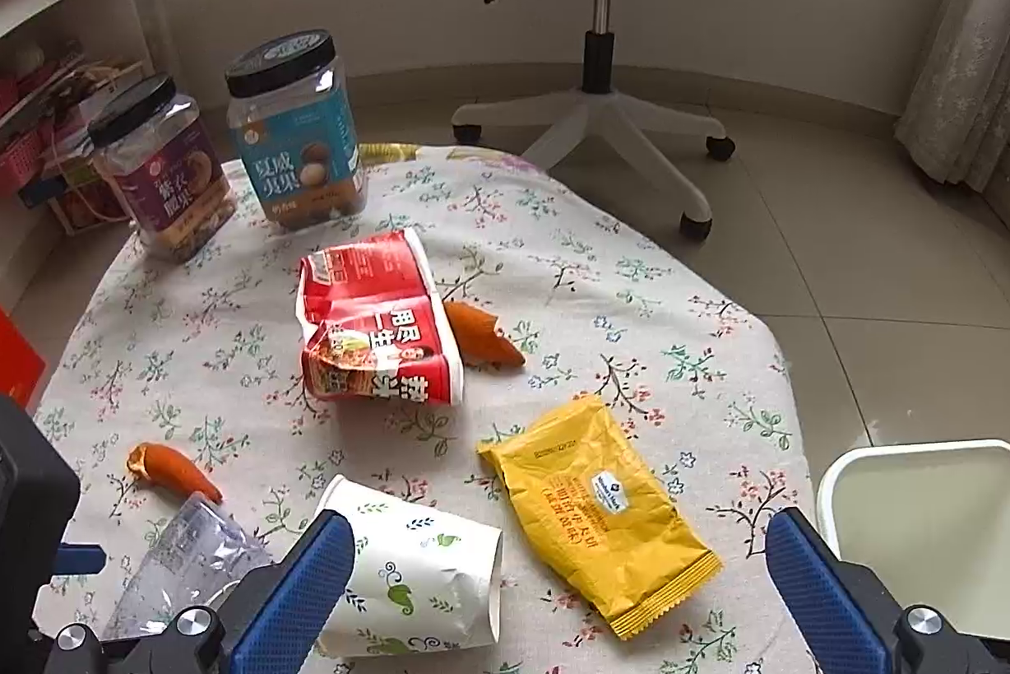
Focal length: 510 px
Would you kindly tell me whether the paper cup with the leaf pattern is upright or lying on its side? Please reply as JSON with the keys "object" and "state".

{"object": "paper cup", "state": "lying on its side"}

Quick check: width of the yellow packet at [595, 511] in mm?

72 mm

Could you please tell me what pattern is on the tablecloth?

The tablecloth has a pattern of small flowers and leafy sprigs.

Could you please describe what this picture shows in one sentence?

A gripper with blue pads reaches over a table with a floral cloth, on which lie a paper cup, a yellow packet, a red container, orange-coloured scraps, a clear plastic item and two jars with black lids, with a pale bin and a wheeled chair base nearby.

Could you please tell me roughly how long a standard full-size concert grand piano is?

About 2.7 metres (9 feet)

